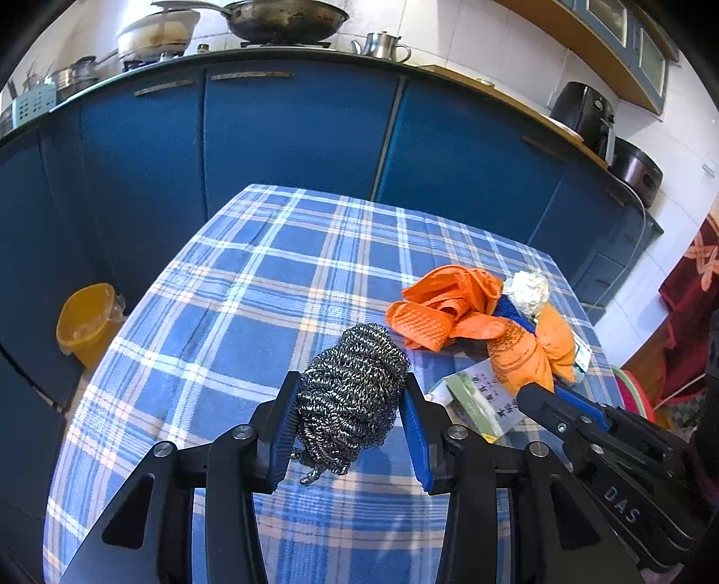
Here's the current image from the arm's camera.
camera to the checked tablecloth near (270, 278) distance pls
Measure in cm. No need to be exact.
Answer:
It's about 25 centimeters away.
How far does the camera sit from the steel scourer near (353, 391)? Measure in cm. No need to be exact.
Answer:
Maybe 10 centimeters.
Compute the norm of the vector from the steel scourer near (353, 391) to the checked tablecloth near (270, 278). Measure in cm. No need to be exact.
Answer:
Around 18 centimeters.
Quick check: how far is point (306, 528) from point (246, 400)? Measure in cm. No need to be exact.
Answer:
That's roughly 9 centimeters.
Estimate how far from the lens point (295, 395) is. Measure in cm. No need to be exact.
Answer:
Its depth is about 10 centimeters.
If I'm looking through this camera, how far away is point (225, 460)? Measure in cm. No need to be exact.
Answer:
It's about 6 centimeters away.
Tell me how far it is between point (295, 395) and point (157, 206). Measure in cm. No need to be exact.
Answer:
Looks like 66 centimeters.
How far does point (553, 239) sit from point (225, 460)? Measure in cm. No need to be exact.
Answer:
Roughly 90 centimeters in a straight line.
